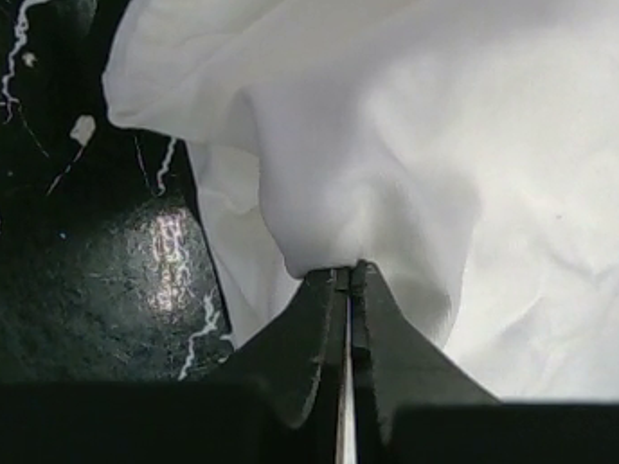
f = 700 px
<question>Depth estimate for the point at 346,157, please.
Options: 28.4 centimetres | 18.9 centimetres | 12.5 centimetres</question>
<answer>12.5 centimetres</answer>
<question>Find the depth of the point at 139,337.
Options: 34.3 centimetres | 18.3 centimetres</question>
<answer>18.3 centimetres</answer>
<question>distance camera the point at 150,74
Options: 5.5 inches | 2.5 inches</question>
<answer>5.5 inches</answer>
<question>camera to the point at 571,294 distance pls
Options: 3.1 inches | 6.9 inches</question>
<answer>6.9 inches</answer>
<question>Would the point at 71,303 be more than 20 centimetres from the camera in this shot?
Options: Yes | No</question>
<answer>No</answer>
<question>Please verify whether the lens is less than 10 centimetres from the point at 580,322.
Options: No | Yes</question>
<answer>No</answer>
